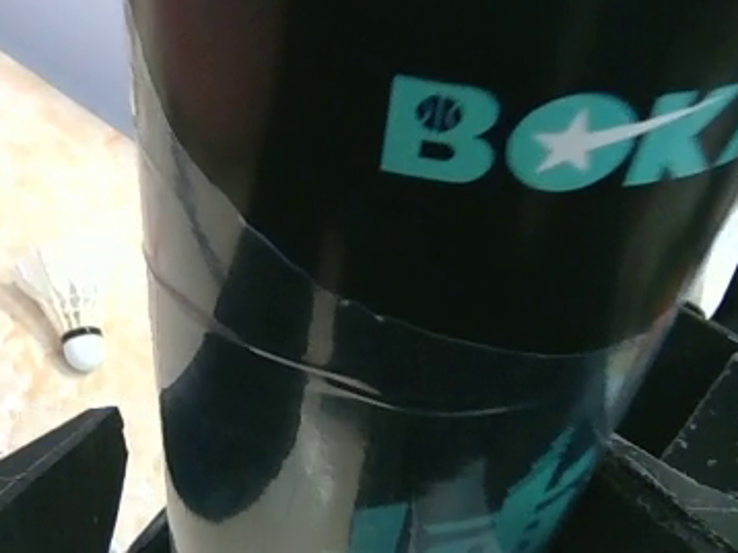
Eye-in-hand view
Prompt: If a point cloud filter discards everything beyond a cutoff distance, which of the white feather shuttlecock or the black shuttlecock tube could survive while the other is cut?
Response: The black shuttlecock tube.

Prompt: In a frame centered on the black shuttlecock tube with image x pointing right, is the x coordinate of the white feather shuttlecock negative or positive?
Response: Negative.

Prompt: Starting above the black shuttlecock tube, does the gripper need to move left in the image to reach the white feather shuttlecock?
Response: Yes.

